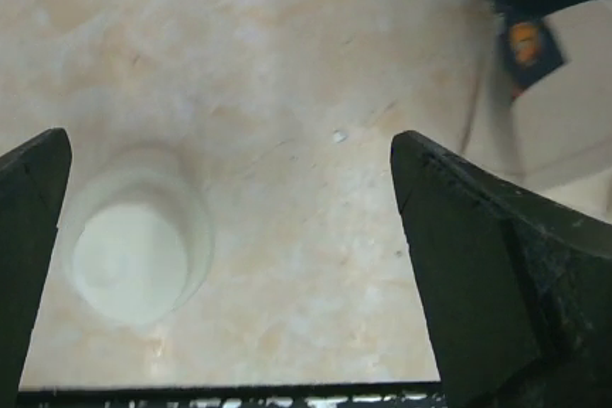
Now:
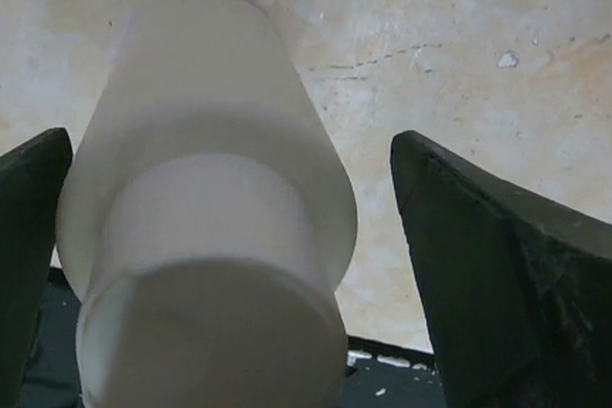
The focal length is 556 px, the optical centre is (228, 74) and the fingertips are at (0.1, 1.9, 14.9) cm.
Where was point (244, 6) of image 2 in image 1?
[162, 153]
